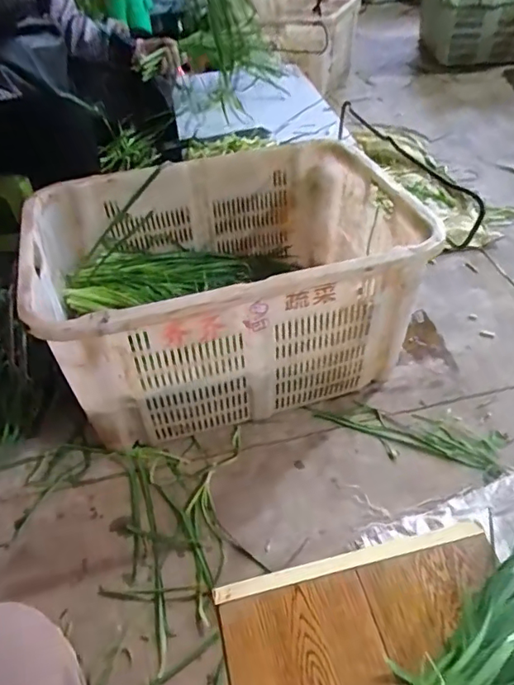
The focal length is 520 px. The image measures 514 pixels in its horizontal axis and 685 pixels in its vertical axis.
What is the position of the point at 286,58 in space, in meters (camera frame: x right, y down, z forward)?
(0.121, -1.175, 2.125)

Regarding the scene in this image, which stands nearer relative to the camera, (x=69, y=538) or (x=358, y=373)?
(x=69, y=538)

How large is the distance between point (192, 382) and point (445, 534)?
17.85 inches

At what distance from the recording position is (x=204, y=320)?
78.3 cm

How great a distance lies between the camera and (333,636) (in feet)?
1.715

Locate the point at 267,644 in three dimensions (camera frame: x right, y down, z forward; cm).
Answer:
(1.0, 30.0, 51.7)

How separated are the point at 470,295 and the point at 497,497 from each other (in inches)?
24.48

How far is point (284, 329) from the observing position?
0.857 m

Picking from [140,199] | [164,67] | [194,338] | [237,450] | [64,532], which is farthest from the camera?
[164,67]

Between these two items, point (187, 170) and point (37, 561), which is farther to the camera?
point (187, 170)

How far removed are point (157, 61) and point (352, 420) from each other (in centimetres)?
107.4

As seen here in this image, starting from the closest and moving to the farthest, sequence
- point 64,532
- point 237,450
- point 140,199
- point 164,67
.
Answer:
1. point 64,532
2. point 237,450
3. point 140,199
4. point 164,67

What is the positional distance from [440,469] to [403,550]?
38.6cm

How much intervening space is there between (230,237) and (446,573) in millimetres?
901

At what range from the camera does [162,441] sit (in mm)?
983

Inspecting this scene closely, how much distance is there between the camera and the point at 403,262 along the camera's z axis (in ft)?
2.698

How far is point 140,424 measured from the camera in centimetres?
92.1

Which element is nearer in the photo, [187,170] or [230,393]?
[230,393]

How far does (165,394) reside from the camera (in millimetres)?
873

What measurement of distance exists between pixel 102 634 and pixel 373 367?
26.10 inches

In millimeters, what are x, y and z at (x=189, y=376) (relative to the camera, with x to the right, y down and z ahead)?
(-112, 57, 861)

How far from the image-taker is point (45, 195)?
1.009m

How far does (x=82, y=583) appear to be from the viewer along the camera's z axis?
2.680 ft
